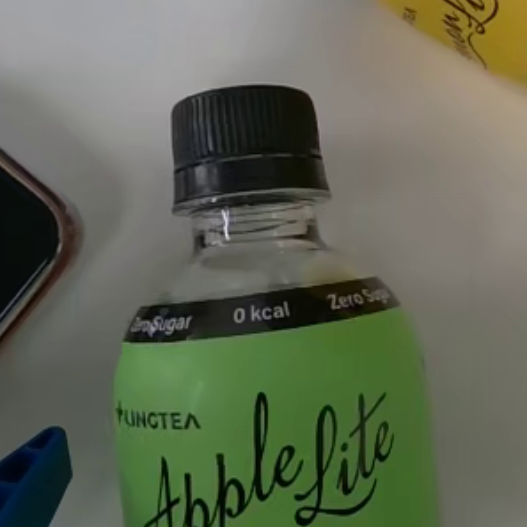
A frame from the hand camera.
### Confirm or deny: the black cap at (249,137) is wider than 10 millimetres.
yes

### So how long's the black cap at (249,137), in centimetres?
2.9 centimetres

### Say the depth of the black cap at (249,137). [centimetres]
13.1 centimetres

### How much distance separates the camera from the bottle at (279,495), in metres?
0.112 metres

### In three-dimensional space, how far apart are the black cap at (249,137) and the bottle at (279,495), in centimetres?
6.4 centimetres

